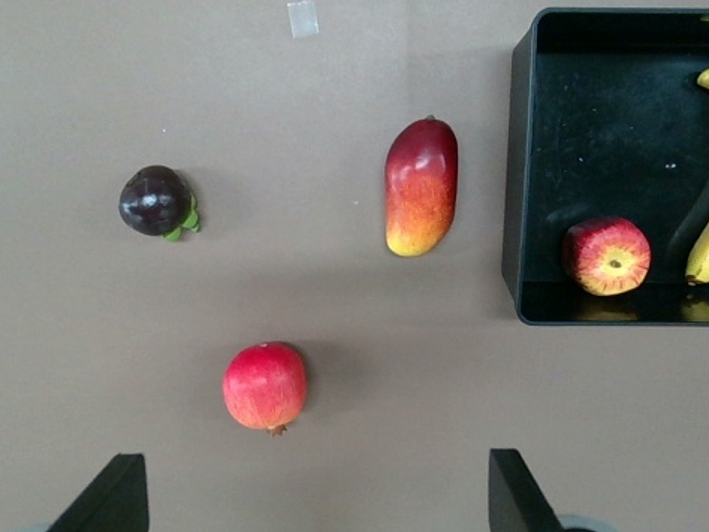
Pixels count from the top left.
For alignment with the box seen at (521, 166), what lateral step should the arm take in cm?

13.8 centimetres to the right.

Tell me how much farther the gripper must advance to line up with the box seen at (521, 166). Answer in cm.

30.0 centimetres.

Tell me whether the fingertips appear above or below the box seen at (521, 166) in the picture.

Below.

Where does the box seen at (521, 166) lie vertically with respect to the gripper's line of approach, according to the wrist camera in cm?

9.8 centimetres up.

